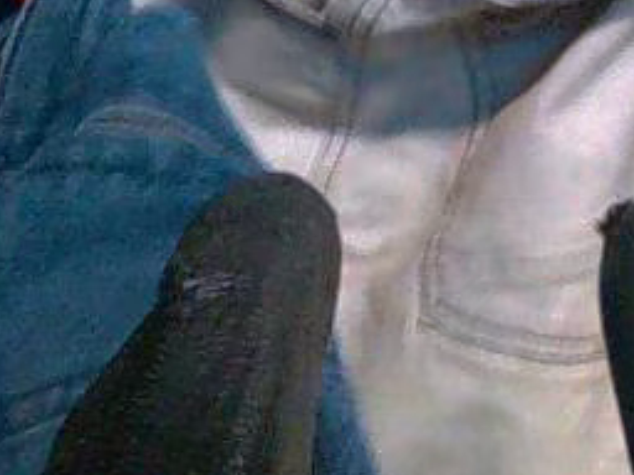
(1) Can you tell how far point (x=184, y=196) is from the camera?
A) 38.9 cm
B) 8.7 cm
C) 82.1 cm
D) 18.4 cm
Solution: D
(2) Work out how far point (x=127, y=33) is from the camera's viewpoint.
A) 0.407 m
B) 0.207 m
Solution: B
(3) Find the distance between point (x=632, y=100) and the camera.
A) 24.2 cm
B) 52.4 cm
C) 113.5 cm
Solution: A
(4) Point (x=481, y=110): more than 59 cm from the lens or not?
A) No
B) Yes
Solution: A
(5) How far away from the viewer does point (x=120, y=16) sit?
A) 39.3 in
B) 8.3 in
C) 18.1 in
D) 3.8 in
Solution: B
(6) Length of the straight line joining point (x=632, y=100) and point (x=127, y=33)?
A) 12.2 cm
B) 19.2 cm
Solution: A
